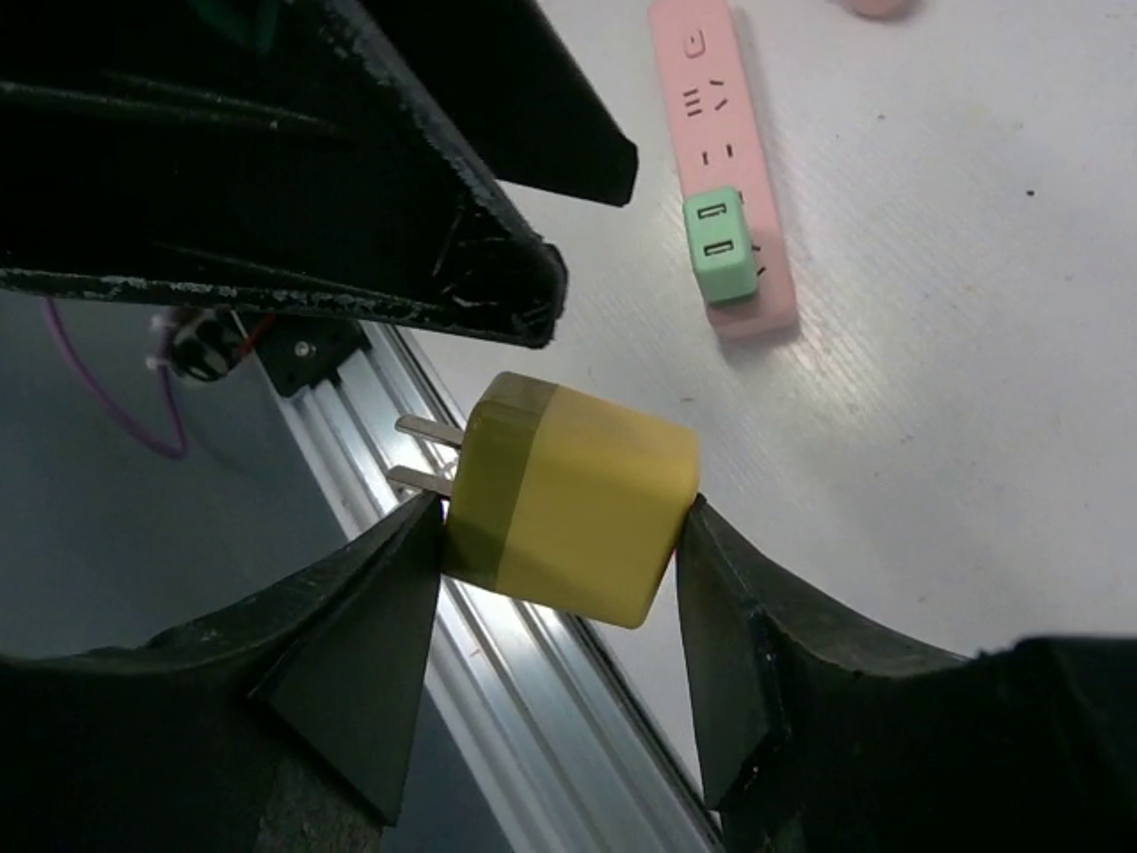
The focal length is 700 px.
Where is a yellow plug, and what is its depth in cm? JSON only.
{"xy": [574, 484], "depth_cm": 13.1}
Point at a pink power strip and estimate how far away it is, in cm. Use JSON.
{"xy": [713, 123], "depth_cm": 36.6}
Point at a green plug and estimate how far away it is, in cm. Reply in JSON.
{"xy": [723, 265], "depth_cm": 30.3}
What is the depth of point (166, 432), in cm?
49.3
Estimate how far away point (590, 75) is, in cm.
43.1
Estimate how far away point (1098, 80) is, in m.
0.331
